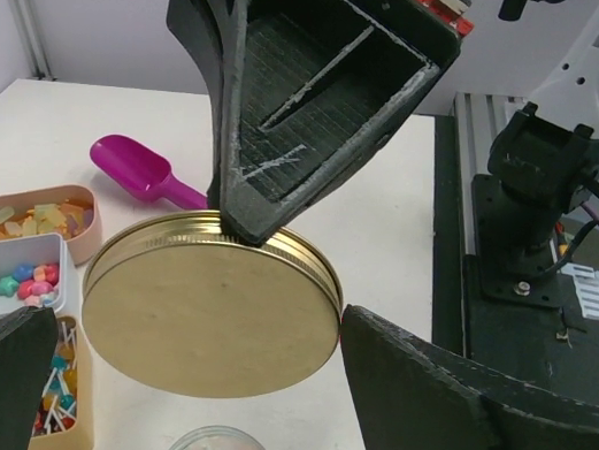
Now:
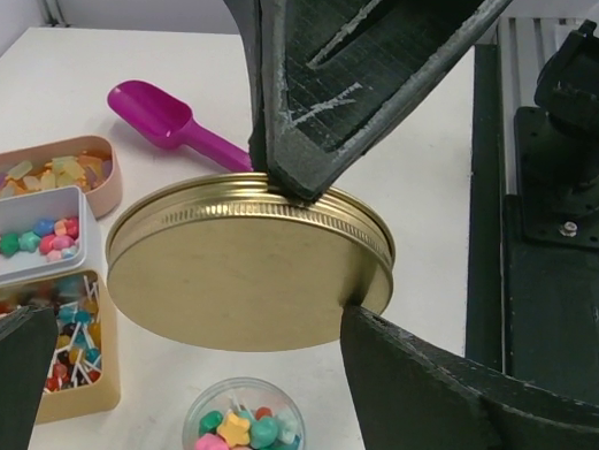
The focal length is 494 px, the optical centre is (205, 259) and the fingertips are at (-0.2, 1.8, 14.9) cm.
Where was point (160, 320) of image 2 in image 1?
[132, 360]
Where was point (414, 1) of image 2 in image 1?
[356, 76]
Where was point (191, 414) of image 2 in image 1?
out of view
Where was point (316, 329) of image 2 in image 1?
[279, 370]
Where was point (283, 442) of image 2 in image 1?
out of view
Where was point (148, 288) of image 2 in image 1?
[119, 323]
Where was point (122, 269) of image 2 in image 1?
[94, 302]
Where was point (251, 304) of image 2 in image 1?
[214, 341]
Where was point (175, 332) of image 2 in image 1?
[146, 373]
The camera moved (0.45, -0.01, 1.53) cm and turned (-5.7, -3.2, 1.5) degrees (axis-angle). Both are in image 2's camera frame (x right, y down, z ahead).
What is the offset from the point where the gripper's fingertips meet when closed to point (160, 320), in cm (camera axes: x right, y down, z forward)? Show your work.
In image 1: (132, 360)
Lens distortion: small
Without the rotation = (132, 360) rotated by (5.7, 3.2, -1.5) degrees = (163, 311)
Parallax in y = 311 - 320 = -9 px, too small to triangulate
Depth ≈ 15.0 cm
Right of the camera = (x - centre x) * depth / focal length = (160 - 205) * 15.0 / 494 = -1.4 cm
Down from the camera = (y - centre y) * depth / focal length = (320 - 259) * 15.0 / 494 = 1.9 cm
Offset = (right, down, depth) - fingertips = (-1.4, 1.9, 15.0) - (-0.2, 1.8, 14.9) = (-1.2, 0.1, 0.1) cm
Would the fingertips close on that exact spot? yes
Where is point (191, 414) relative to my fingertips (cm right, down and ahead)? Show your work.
In image 1: out of view, so can't triangulate
Depth ≈ 39.6 cm
Right of the camera = (x - centre x) * depth / focal length = (191 - 205) * 39.6 / 494 = -1.1 cm
Down from the camera = (y - centre y) * depth / focal length = (414 - 259) * 39.6 / 494 = 12.4 cm
Offset = (right, down, depth) - fingertips = (-1.1, 12.4, 39.6) - (-0.2, 1.8, 14.9) = (-0.9, 10.6, 24.7) cm
Would the fingertips close on that exact spot? no
